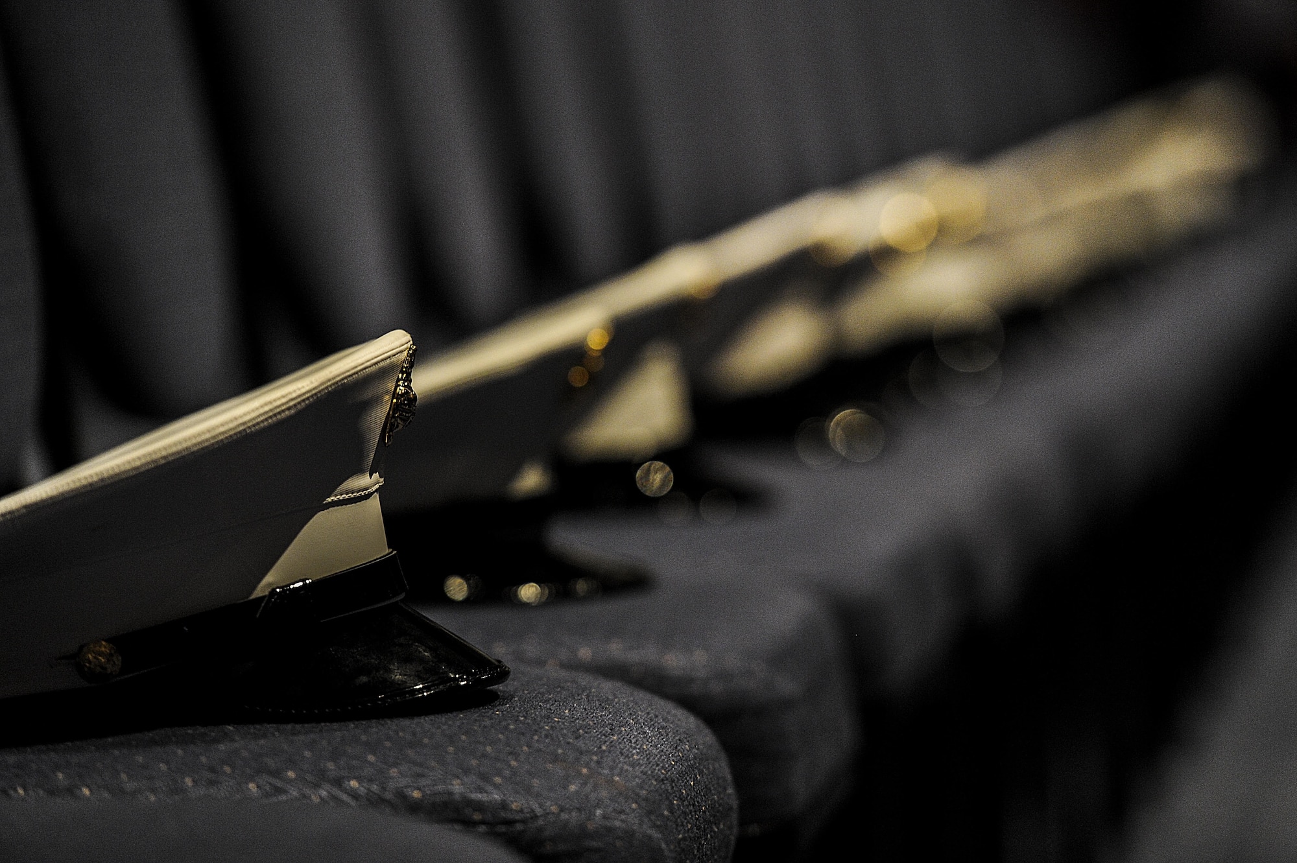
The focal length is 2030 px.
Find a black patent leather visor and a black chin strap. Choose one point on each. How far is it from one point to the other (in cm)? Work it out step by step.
Black patent leather visor: pixel (309, 650), depth ≈ 78.6 cm
Black chin strap: pixel (242, 624), depth ≈ 78.1 cm
Offset in the image plane ≈ 2.7 cm
Depth offset = 78.6 − 78.1 = 0.5 cm
Straight-line distance = √(offset in the image plane² + depth offset²) = √(2.7² + 0.5²) = 2.7 cm
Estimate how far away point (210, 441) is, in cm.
77.2
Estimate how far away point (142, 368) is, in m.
0.960
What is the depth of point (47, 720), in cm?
78.2
